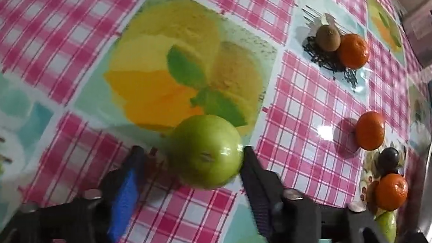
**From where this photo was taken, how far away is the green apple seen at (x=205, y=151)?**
The camera is 3.8 in from the green apple seen at (x=205, y=151).

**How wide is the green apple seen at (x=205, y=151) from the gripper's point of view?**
I'd put it at 1.4 in.

